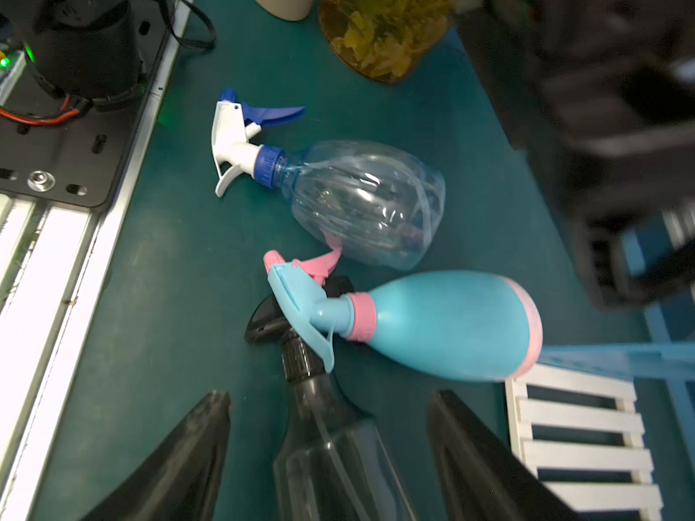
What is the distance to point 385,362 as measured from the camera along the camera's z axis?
264mm

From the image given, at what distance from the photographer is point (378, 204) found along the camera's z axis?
0.201 meters

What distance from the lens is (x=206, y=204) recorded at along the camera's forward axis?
22.2 cm

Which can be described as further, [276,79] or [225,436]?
[276,79]

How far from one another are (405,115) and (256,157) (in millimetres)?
235

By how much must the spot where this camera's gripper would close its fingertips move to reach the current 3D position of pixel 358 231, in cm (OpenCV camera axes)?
(1.4, -6.6, 11.1)

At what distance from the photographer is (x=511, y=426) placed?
0.310 m

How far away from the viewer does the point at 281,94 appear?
0.287m

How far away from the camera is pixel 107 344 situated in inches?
6.78

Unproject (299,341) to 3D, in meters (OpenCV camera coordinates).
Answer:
(-0.033, 0.049, 0.192)

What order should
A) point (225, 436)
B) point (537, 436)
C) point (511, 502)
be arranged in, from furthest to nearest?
point (537, 436) > point (225, 436) > point (511, 502)

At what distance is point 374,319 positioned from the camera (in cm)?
20.8

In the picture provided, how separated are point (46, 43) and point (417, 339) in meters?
0.286

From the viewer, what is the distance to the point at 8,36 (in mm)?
169

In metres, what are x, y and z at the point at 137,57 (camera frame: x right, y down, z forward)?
(-0.149, -0.134, 0.189)

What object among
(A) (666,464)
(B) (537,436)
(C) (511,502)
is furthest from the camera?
(A) (666,464)

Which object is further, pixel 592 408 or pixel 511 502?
pixel 592 408

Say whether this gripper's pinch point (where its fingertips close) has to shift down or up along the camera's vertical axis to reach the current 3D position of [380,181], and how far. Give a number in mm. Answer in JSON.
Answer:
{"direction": "up", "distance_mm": 97}

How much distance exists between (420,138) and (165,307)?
33.5 centimetres

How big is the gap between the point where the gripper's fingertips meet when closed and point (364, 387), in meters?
0.161

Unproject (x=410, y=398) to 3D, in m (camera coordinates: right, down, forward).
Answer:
(0.054, 0.112, 0.267)

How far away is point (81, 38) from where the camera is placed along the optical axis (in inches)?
5.92

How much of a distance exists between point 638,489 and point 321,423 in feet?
1.358

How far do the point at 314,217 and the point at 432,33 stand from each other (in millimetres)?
260

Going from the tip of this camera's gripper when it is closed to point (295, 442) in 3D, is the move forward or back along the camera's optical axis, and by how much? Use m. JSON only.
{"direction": "forward", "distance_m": 0.070}

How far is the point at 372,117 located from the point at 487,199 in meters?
0.189

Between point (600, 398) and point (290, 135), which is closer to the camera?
point (290, 135)
